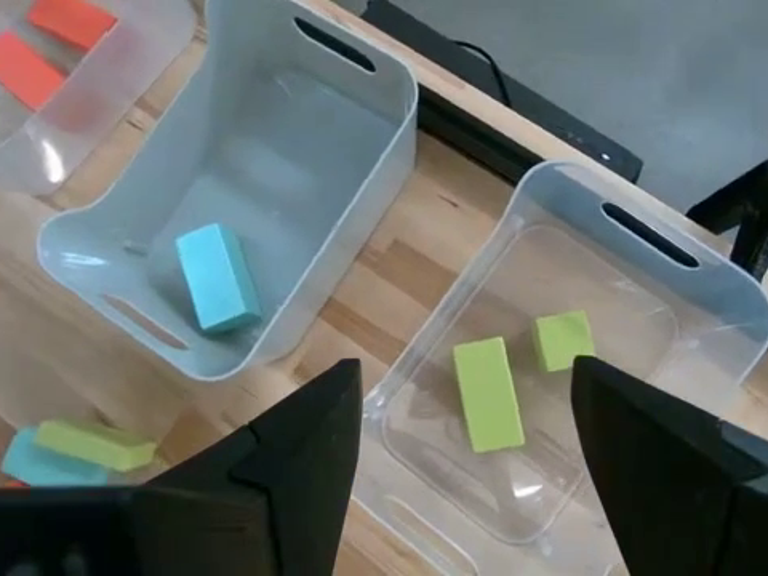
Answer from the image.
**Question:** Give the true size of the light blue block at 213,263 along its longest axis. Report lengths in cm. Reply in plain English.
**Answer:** The span of the light blue block at 213,263 along its longest direction is 6.5 centimeters.

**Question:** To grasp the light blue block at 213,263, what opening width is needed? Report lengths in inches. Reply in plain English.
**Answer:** Edge to edge, the light blue block at 213,263 spans 1.4 inches.

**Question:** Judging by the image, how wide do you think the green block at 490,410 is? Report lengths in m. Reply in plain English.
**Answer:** The green block at 490,410 measures 0.030 meters across.

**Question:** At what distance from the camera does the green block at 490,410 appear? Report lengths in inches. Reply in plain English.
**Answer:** Relative to the camera, the green block at 490,410 sits at a depth of 11.3 inches.

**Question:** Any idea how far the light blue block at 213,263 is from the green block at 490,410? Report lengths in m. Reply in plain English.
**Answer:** From the light blue block at 213,263 to the green block at 490,410 it is 0.187 meters.

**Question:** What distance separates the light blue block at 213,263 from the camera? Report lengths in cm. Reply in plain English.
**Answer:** Looking through the camera, the light blue block at 213,263 is about 31.5 centimeters away.

